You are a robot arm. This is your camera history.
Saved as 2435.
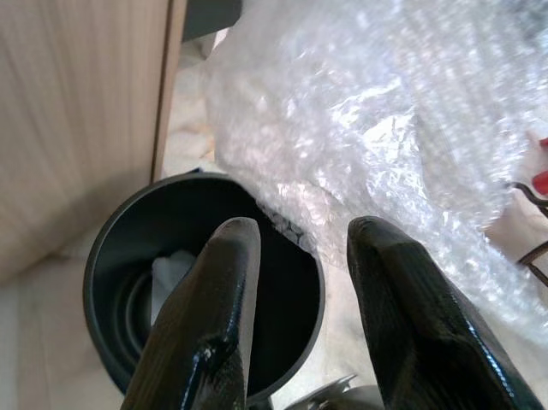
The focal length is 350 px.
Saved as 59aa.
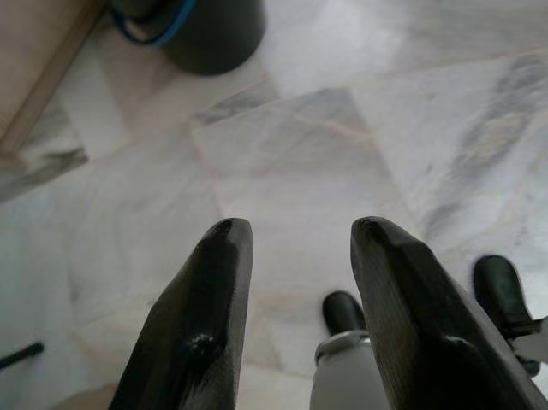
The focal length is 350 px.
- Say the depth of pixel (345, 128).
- 66.6 centimetres
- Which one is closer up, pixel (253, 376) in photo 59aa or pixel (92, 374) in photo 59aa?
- pixel (253, 376) in photo 59aa
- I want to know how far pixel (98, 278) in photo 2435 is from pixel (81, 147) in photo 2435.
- 14.9 centimetres
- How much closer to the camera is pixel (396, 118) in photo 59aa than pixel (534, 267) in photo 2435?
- 20.9 centimetres
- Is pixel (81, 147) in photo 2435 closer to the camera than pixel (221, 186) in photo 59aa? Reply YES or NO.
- YES
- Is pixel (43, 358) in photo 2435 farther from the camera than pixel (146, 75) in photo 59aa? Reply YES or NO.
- NO
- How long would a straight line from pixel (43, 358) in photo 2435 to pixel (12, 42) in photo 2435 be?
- 52.5 centimetres
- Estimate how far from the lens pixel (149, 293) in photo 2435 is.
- 62.8 centimetres
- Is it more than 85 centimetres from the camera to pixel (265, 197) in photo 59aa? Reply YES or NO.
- NO
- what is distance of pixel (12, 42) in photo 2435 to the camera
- 23.0 centimetres
